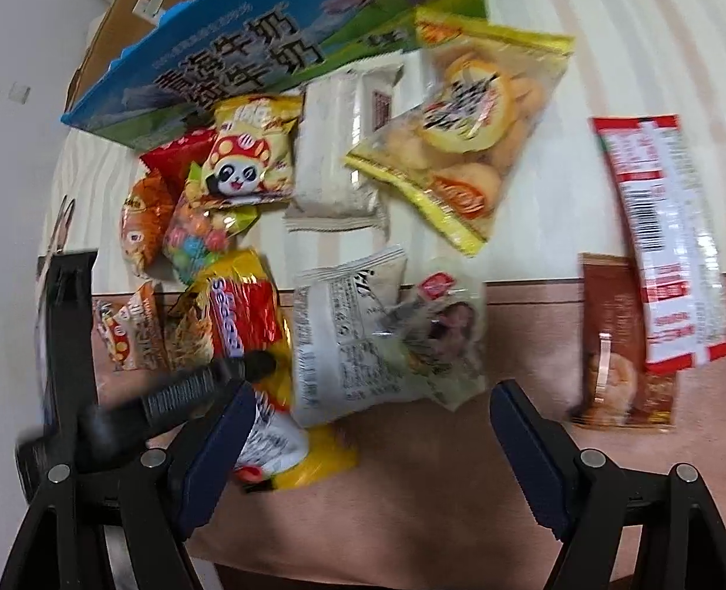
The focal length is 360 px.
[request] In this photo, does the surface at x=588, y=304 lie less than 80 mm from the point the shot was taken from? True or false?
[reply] False.
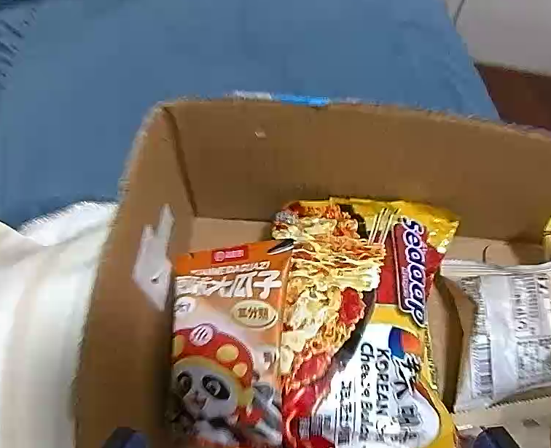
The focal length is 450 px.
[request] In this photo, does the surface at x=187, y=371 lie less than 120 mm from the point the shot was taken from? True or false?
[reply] False.
